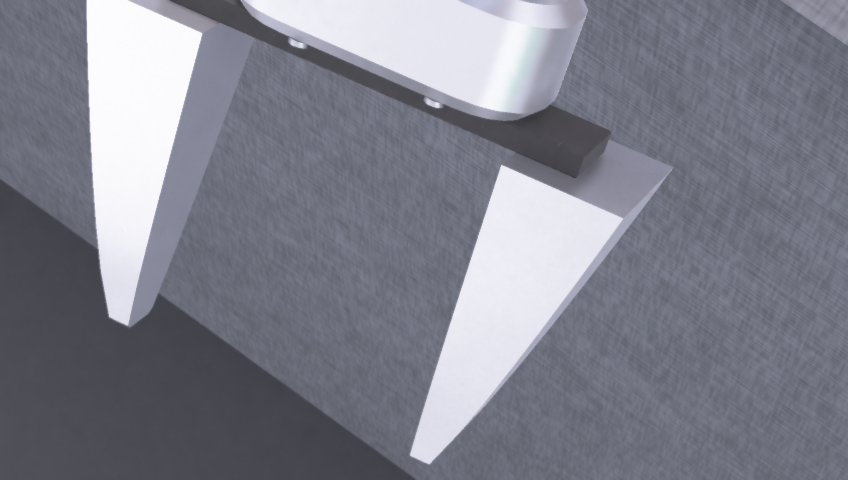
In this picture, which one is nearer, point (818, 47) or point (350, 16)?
point (350, 16)

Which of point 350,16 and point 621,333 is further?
point 621,333

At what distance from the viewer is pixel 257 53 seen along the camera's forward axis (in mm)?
1177

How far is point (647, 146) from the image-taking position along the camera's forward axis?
0.989 m

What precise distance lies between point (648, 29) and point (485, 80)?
15.6 cm

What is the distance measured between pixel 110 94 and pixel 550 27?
106 millimetres

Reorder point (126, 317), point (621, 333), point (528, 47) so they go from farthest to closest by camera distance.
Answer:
point (621, 333) → point (126, 317) → point (528, 47)

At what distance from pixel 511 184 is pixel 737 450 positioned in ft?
1.518

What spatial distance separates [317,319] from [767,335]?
0.433 metres

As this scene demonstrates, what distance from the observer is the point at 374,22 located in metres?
0.763

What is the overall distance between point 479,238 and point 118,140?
8.9cm

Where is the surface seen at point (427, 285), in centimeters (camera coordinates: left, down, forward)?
(-0.1, 1.7, 129.8)

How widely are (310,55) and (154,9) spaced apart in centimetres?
3.7

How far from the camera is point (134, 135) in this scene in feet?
2.605

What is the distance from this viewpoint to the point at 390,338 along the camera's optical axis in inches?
55.69

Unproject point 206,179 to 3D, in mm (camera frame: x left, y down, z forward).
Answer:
(87, -24, 1388)

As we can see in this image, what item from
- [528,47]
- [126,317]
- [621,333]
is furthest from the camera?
[621,333]

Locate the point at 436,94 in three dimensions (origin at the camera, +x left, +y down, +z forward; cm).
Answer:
(-0.3, -3.2, 76.4)

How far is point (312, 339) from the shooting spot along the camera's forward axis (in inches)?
59.70

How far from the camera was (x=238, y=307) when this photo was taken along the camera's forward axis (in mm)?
1562

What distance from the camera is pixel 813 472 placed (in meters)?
1.168

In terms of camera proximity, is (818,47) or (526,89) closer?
(526,89)

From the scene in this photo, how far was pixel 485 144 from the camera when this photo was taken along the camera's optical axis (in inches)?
43.02
